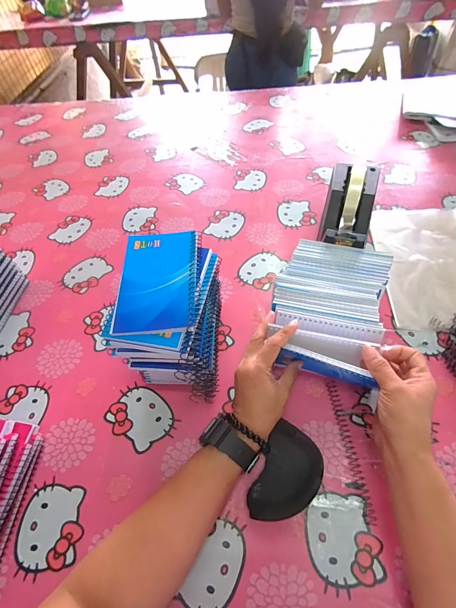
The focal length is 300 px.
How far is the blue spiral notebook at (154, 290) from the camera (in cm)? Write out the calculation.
Edge pixels: (154, 234), (154, 333)
Physical size ≈ 10.7 cm
Apparent size = 333 - 234 = 99 px
Distance = focal length · physical size / apparent size = 300 · 10.7 / 99 = 32.4 cm
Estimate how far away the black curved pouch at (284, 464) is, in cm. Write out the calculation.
Edge pixels: (294, 425), (257, 521)
Physical size ≈ 11.5 cm
Apparent size = √((294 - 257)² + (521 - 425)²) = 103 px
Distance = focal length · physical size / apparent size = 300 · 11.5 / 103 = 33.5 cm
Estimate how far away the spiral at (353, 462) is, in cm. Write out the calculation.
Edge pixels: (340, 383), (369, 525)
Physical size ≈ 17.4 cm
Apparent size = √((369 - 340)² + (525 - 383)²) = 145 px
Distance = focal length · physical size / apparent size = 300 · 17.4 / 145 = 36.0 cm
